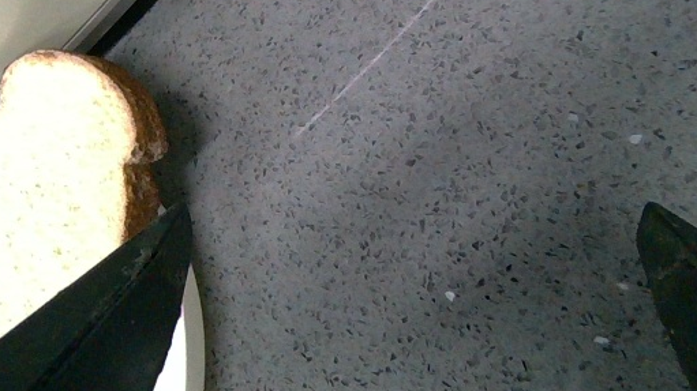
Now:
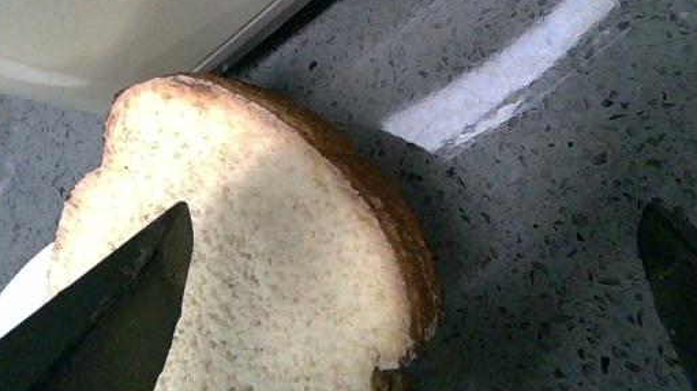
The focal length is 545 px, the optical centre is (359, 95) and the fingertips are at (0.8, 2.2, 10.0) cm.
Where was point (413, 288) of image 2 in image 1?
[140, 122]
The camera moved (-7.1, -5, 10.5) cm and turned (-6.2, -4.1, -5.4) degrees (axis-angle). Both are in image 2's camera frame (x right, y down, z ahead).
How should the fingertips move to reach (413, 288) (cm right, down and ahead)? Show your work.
In image 1: (140, 122)
Lens distortion: small
Corrected for the turn = (140, 122) rotated by (6.2, 4.1, 5.4) degrees = (185, 45)
Disparity in y = 45 - 288 = -243 px
Pixels from centre = 45 - 95 = -50 px
Depth = (focal length · move down - pixels from centre · move ahead) / disparity = (545 · (-5) - (-50) · 10.5) / (-243) = (-2725 - (-525)) / (-243) = -2200 / (-243) = 9.1 cm
Right of the camera = (x - centre x) · depth / focal length = (413 - 359) · 9.1 / 545 = 0.9 cm
Down from the camera = (y - centre y) · depth / focal length = (288 - 95) · 9.1 / 545 = 3.2 cm
Offset = (right, down, depth) - fingertips = (0.9, 3.2, 9.1) - (0.8, 2.2, 10.0) = (0.1, 1.0, -0.9) cm
Is that point where the fingertips would close? yes
